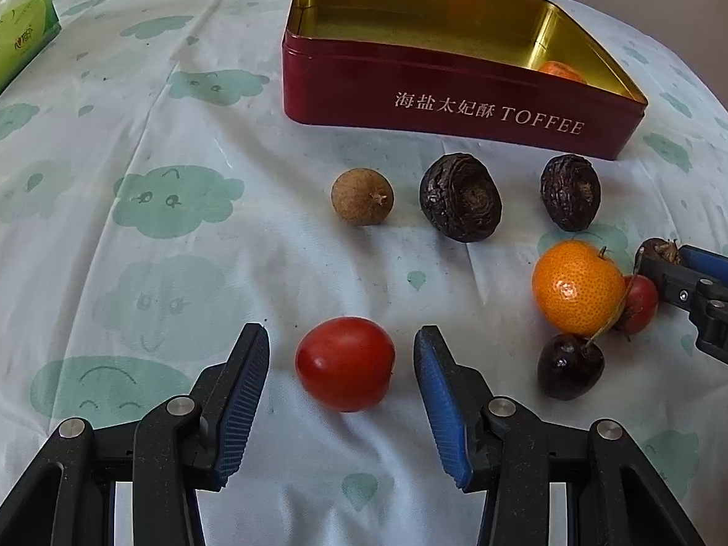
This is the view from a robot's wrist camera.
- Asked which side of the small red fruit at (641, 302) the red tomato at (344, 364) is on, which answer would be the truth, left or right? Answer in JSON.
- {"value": "left"}
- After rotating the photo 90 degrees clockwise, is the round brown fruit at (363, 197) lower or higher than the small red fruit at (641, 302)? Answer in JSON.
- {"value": "higher"}
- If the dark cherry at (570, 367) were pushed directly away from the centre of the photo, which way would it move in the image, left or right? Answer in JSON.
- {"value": "right"}
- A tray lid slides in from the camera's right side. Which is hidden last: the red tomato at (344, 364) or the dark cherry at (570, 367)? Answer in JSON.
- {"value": "the red tomato"}
